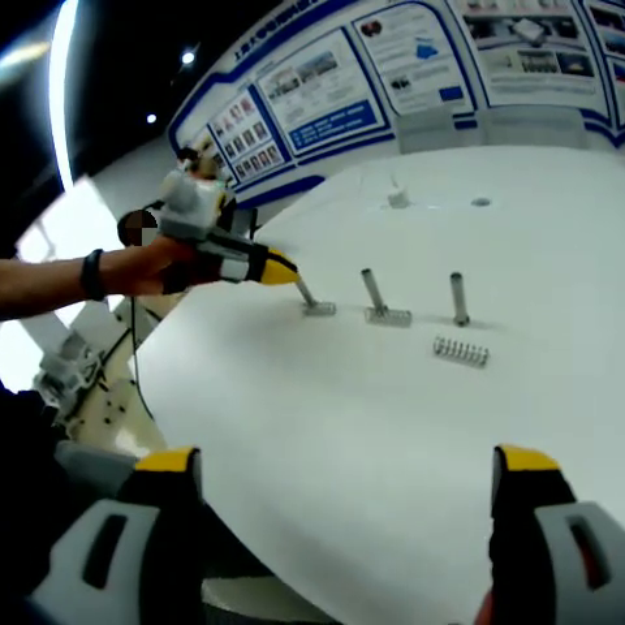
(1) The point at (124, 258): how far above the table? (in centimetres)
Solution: Measured up from the table, the point at (124, 258) is at 20.3 cm.
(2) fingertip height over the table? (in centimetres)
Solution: The fingertips are 8.0 cm off the table.
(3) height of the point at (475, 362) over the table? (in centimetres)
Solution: Relative to the table, the height of the point at (475, 362) is 0.0 cm.
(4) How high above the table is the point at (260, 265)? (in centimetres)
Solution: Relative to the table, the height of the point at (260, 265) is 9.6 cm.
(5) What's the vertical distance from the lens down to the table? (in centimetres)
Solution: The lens's height over the table is 20.3 cm.
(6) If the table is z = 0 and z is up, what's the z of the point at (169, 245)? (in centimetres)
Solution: Relative to the table, the height of the point at (169, 245) is 17.9 cm.
